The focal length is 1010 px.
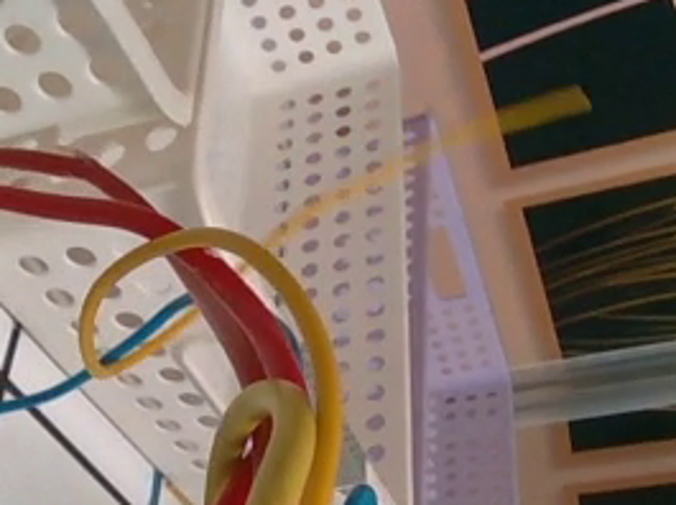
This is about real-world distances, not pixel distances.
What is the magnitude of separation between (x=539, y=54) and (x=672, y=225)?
207 mm

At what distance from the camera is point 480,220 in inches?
32.80

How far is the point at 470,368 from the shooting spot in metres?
0.792

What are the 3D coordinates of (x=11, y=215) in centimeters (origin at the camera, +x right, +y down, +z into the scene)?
(-8.8, -1.0, 26.8)

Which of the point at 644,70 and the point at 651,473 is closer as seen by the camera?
the point at 644,70

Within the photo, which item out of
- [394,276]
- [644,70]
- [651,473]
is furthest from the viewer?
[651,473]

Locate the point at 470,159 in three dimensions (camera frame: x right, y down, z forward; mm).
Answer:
(94, -66, 784)

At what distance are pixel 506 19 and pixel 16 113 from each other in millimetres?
491

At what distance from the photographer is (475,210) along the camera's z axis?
826 millimetres

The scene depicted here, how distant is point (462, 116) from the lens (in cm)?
75.5

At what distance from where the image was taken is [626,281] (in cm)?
89.0

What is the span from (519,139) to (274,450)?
71.4cm

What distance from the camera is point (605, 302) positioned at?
910 millimetres

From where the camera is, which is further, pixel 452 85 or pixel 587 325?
pixel 587 325

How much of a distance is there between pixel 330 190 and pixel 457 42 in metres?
0.232

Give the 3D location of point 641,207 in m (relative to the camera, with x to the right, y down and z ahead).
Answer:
(0.228, -0.030, 0.826)

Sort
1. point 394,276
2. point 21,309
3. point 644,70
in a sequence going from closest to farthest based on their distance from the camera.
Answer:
point 21,309, point 394,276, point 644,70

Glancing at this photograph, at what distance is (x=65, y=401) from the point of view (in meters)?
0.319

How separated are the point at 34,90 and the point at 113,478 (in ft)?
0.493

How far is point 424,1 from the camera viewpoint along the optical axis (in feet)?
2.247

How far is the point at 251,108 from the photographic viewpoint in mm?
563

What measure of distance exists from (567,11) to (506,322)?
0.321 meters
